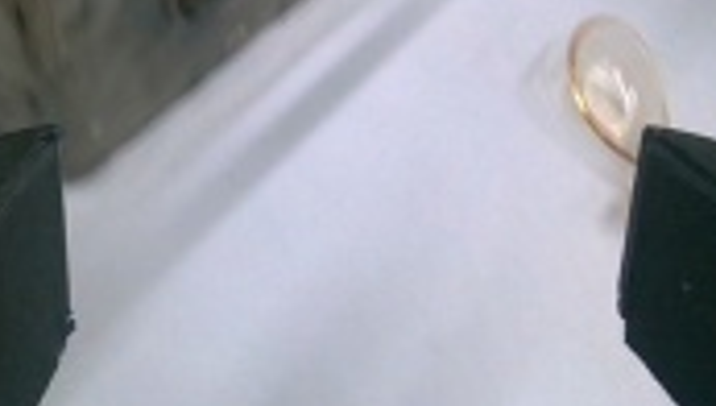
Q1. Tell me the distance from the viewpoint to the spot at (x=209, y=209).
A1. 0.213 m.

Q2. Tell me the distance from the viewpoint to the spot at (x=213, y=55).
A2. 0.229 m.

Q3. Tell me the distance from the viewpoint to the spot at (x=391, y=200).
A3. 0.225 m.

Q4. Tell me the distance from the viewpoint to the spot at (x=589, y=188).
A4. 0.240 m.

Q5. Tell me the distance from the viewpoint to the spot at (x=573, y=6).
A5. 0.283 m.

Q6. Tell me the distance from the viewpoint to the spot at (x=130, y=213).
A6. 0.208 m.

Q7. please estimate depth for the spot at (x=478, y=188)
A7. 0.233 m.

